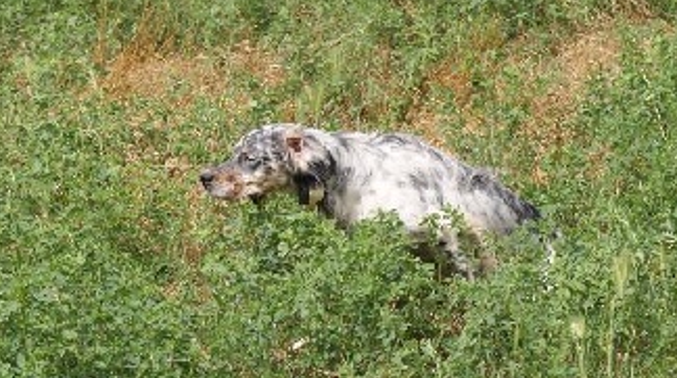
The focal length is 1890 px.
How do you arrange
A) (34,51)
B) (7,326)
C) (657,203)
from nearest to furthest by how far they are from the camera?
(7,326), (657,203), (34,51)

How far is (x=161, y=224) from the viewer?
8144 millimetres

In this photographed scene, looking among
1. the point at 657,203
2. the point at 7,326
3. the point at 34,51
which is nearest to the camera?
the point at 7,326

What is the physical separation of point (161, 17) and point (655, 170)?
4.01m

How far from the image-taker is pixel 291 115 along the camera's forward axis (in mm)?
9607

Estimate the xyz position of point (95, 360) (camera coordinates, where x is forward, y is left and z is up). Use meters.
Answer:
(6.40, 0.82, -0.58)

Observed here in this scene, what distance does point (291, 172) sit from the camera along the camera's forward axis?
7675 millimetres

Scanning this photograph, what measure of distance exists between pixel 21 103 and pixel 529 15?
2.84 m

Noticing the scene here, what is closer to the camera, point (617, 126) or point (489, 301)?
point (489, 301)

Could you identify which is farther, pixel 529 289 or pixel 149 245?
pixel 149 245

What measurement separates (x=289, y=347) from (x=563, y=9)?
14.1ft

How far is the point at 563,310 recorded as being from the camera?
652 cm

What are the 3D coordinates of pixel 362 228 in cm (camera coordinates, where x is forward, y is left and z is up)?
(707, -9, -15)

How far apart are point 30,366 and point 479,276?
6.83ft

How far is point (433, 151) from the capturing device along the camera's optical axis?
798 centimetres

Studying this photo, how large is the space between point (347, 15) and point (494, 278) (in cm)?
396

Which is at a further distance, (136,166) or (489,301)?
(136,166)

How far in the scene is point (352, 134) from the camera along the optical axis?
8030 mm

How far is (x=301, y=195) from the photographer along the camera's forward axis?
7699mm

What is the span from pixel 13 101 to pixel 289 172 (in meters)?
2.47

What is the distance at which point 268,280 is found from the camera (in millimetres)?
6934

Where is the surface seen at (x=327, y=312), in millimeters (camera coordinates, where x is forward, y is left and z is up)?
(6861, 41, -447)

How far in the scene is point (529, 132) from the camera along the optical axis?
9.18m
